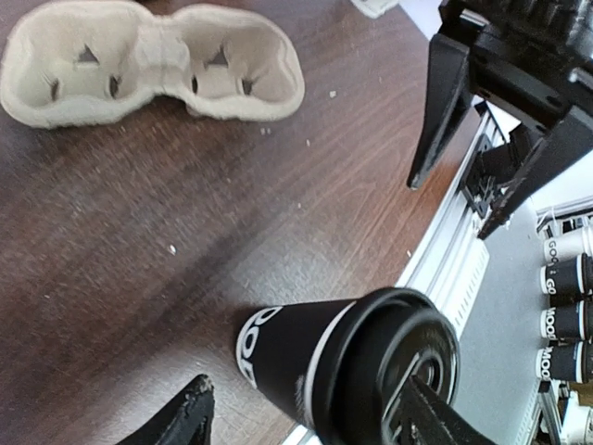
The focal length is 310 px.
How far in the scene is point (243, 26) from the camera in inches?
8.25

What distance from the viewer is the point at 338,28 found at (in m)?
0.342

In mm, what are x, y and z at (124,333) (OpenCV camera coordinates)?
(-110, 62, 162)

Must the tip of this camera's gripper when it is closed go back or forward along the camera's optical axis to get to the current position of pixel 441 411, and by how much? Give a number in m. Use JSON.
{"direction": "back", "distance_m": 0.026}

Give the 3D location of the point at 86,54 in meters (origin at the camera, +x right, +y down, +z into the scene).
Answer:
(-0.162, -0.132, 0.166)

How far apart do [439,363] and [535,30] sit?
152 millimetres

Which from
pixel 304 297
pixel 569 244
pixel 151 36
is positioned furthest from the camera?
pixel 569 244

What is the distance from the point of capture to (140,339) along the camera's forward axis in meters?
0.166

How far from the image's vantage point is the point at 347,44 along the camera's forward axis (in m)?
0.343

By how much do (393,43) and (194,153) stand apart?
37.6 cm

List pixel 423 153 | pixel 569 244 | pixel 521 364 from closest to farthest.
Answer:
pixel 423 153 < pixel 521 364 < pixel 569 244

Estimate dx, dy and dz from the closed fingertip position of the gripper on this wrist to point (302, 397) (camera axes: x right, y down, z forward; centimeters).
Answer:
(-0.2, 1.6, 2.5)

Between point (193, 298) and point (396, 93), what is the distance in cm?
34.6

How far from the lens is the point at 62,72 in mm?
159

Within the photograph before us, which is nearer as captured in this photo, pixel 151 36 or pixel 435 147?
pixel 435 147

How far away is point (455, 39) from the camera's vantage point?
0.117 m

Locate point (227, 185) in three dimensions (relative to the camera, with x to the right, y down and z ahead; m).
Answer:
(-0.056, -0.033, 0.220)

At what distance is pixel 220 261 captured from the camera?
0.206 meters

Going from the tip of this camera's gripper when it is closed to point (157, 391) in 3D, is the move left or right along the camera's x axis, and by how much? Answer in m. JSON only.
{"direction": "left", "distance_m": 0.094}

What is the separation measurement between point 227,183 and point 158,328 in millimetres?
112

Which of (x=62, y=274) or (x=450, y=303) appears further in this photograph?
(x=450, y=303)

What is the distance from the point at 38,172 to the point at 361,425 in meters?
0.227

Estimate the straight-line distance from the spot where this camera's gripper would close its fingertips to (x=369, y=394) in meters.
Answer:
0.022

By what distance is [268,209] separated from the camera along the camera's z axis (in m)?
0.235

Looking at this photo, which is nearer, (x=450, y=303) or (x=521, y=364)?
(x=450, y=303)

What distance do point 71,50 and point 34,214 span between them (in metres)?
0.122

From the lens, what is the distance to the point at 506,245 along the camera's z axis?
45.8 cm
